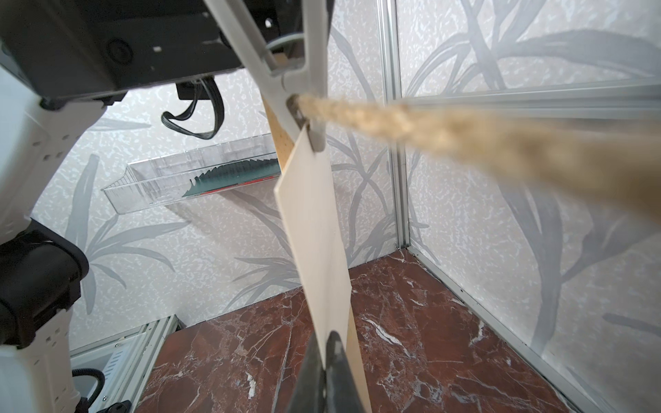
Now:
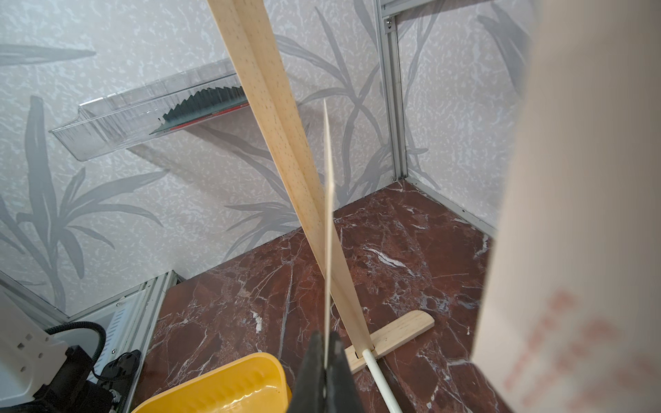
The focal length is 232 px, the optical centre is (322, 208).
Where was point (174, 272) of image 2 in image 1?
[176, 316]
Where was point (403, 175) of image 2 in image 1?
[405, 243]
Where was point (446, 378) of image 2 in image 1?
out of view
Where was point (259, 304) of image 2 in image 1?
[255, 366]
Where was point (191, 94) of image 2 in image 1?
[221, 162]
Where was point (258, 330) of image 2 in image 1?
[251, 396]
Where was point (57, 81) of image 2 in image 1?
[114, 144]
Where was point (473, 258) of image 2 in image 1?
[468, 345]
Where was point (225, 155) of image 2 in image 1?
[242, 213]
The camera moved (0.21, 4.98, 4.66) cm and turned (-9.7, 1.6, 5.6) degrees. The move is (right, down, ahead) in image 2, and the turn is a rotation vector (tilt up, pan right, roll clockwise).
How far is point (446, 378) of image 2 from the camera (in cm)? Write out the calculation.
Same point in image 1: out of view, so can't triangulate
Depth by eye ≈ 30.6 cm
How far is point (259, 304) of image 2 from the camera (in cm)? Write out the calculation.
Same point in image 1: (255, 366)
Lens distortion: small, but non-square pixels can throw off triangulation
Depth by eye ≈ 48.4 cm
